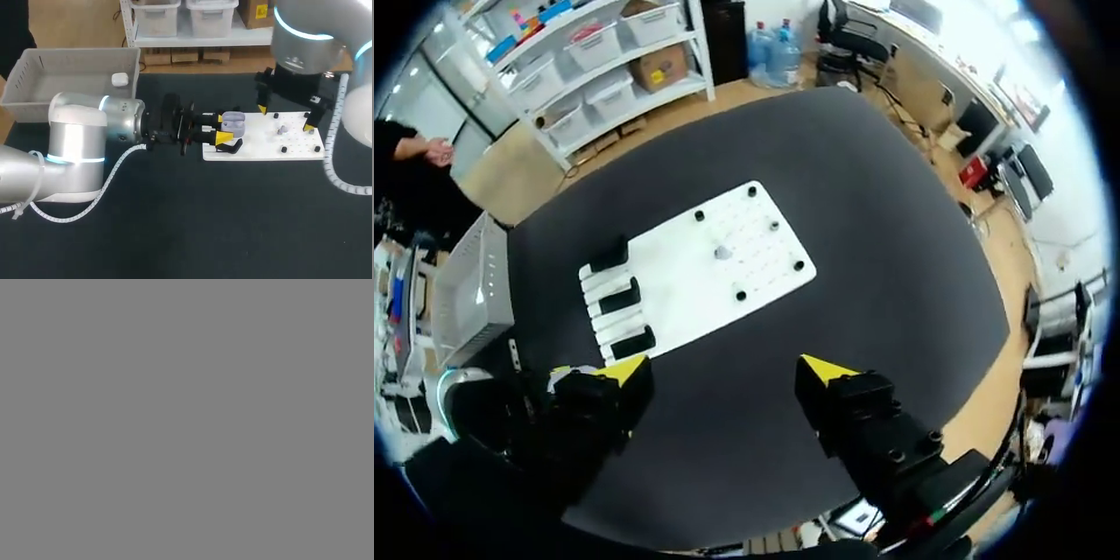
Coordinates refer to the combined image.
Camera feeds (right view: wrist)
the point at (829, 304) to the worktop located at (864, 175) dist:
227 mm
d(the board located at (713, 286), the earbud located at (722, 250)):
47 mm
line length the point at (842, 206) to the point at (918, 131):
1516 mm
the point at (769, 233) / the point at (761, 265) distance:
46 mm
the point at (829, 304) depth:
291 mm
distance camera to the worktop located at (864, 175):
342 mm
